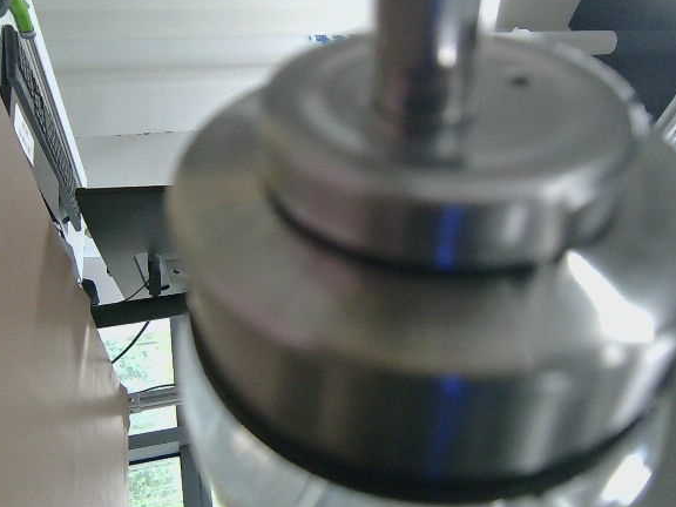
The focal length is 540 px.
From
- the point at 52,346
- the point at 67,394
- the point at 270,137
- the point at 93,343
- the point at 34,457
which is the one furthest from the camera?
the point at 93,343

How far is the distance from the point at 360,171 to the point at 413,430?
70mm

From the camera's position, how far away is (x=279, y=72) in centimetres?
18.4

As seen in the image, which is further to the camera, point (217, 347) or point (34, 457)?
point (34, 457)

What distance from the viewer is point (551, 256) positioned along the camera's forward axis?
147mm

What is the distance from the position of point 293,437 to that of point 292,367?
2.8cm

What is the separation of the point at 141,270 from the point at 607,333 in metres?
0.934

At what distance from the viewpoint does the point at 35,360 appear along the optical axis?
57.8cm

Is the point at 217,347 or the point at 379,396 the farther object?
the point at 217,347

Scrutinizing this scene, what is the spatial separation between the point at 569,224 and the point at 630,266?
0.023 metres

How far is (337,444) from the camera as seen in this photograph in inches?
6.07

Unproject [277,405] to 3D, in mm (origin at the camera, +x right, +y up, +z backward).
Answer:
(-17, -44, -156)

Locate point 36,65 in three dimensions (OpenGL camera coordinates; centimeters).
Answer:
(-59.0, 36.9, -105.2)

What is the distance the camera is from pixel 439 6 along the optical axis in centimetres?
14.3

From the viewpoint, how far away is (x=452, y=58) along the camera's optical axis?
0.151m

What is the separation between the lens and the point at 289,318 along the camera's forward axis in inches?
5.57

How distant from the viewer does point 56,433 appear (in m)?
0.626

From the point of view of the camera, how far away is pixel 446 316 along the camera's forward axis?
139mm

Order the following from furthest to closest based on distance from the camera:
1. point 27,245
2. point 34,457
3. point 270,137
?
point 27,245 → point 34,457 → point 270,137

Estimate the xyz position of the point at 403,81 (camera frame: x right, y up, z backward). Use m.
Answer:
(0.018, 0.049, -0.154)

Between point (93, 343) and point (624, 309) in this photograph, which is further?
point (93, 343)

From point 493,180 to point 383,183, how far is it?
0.095 ft

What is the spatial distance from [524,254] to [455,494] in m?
0.071
